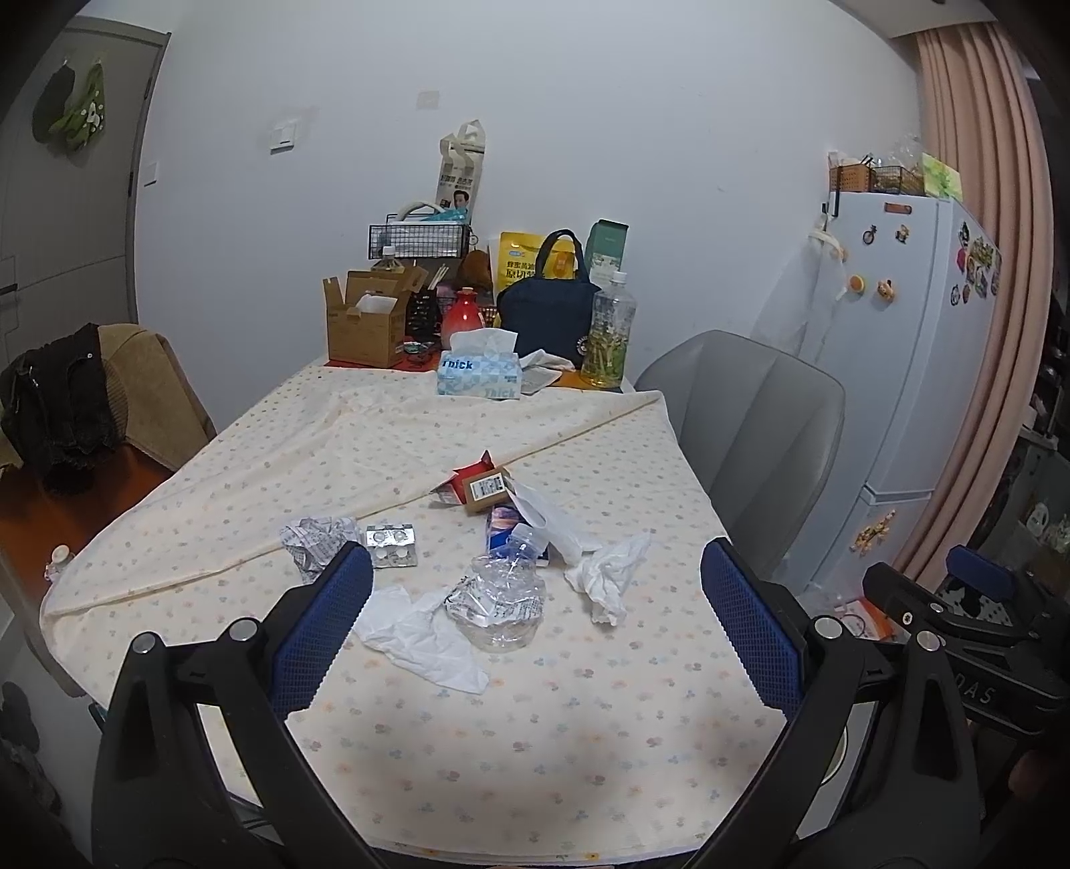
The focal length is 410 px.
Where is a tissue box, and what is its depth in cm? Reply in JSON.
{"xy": [479, 375], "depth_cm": 65.5}
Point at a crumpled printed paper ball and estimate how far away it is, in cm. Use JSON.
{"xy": [315, 542], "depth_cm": 27.4}
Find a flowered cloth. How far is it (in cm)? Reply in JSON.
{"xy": [536, 736], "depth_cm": 21.4}
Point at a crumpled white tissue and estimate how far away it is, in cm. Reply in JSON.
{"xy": [612, 579], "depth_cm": 33.2}
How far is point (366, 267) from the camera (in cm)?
110.7
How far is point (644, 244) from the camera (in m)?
1.108
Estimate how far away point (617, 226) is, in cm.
101.4
